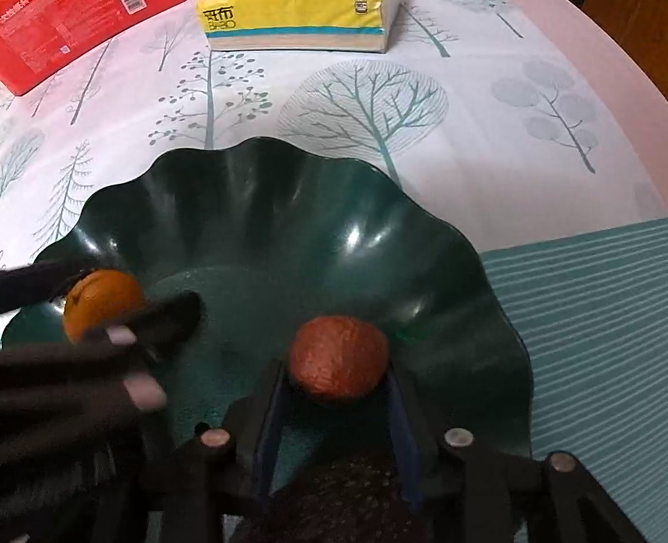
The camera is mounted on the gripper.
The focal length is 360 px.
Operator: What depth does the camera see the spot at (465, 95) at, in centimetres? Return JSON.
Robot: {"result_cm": 18.4}
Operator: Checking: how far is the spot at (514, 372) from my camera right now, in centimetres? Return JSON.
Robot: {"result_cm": 10.1}
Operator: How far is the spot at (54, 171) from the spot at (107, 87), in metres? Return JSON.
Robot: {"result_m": 0.092}
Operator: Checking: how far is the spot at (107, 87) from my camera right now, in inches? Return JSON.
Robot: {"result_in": 9.2}
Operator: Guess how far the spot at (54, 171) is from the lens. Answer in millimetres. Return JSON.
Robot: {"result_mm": 202}
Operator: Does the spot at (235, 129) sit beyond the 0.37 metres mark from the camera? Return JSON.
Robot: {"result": false}
